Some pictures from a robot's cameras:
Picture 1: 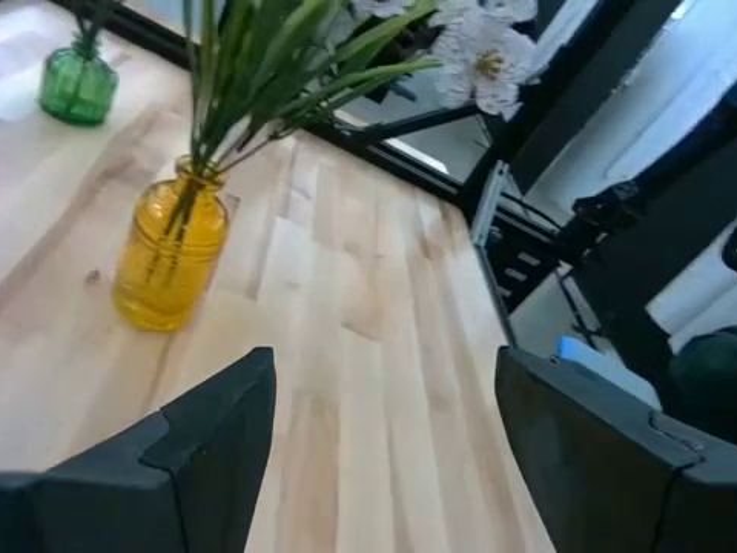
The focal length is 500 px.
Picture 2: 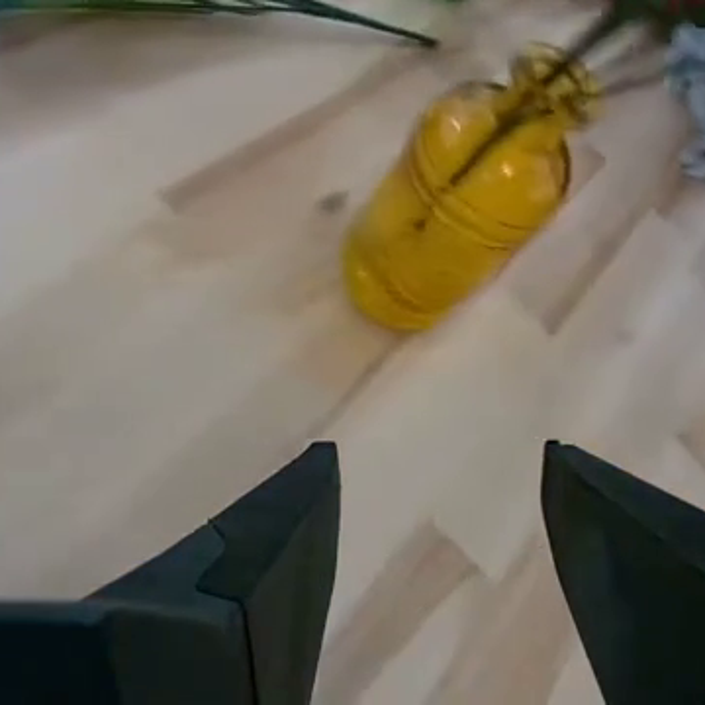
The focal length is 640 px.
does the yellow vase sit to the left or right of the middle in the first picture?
left
